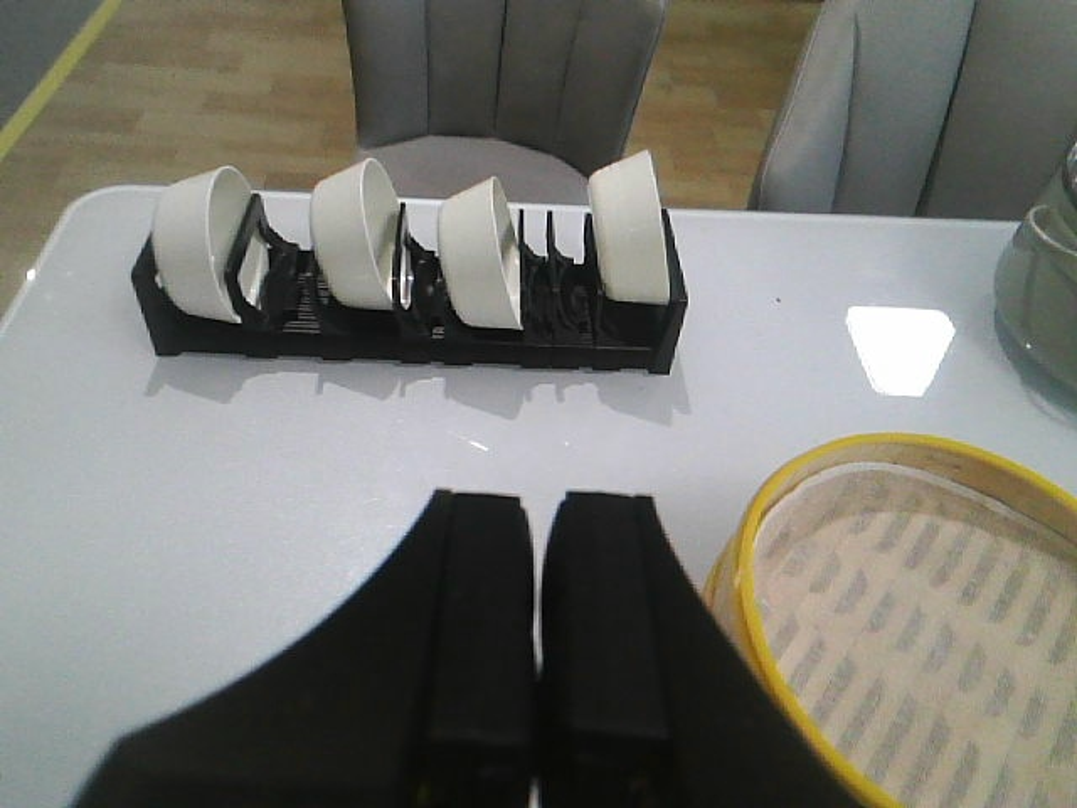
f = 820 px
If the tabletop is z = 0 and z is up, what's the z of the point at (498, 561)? 38.8 cm
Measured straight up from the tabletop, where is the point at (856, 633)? 10.0 cm
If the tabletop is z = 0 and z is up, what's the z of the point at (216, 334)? 1.7 cm
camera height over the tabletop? 47.4 cm
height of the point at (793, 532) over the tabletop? 10.4 cm
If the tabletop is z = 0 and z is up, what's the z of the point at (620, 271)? 8.3 cm
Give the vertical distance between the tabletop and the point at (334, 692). 40.2 cm
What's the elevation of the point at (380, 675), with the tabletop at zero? 40.1 cm
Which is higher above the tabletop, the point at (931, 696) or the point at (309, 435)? The point at (931, 696)
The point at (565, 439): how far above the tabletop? 0.0 cm
